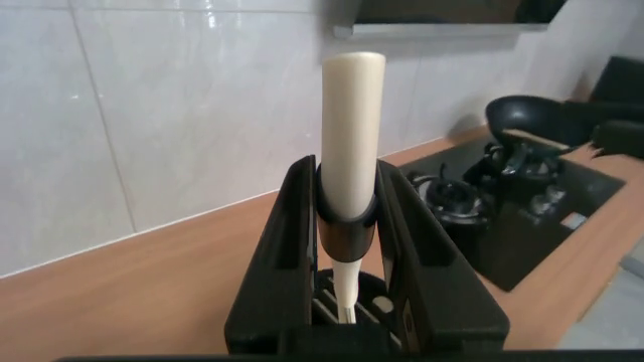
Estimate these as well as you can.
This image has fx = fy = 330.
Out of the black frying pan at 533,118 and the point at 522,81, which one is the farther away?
the point at 522,81
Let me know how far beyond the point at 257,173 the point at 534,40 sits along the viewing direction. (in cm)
43.1 centimeters
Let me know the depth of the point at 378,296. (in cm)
31.0 centimeters
